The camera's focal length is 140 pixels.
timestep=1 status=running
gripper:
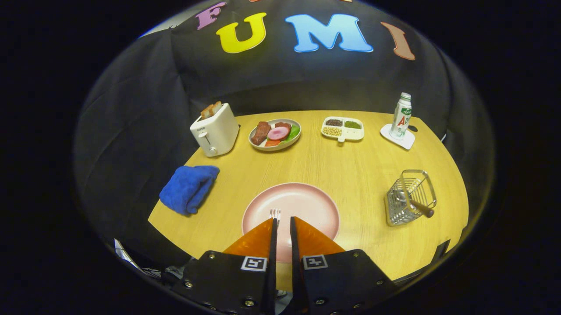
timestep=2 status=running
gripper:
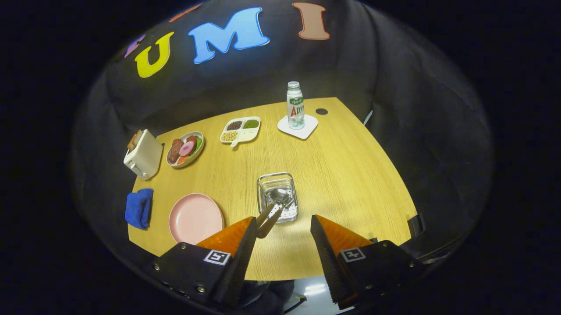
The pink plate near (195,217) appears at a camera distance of 320 millimeters.
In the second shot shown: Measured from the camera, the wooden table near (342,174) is 371 millimeters away.
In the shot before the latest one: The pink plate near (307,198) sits 298 millimeters from the camera.
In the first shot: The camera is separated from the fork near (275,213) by 285 millimeters.
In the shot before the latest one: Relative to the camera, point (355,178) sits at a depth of 325 millimeters.
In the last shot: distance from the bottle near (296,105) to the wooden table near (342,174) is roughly 289 millimeters
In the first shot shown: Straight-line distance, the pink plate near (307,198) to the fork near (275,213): 78 millimeters.
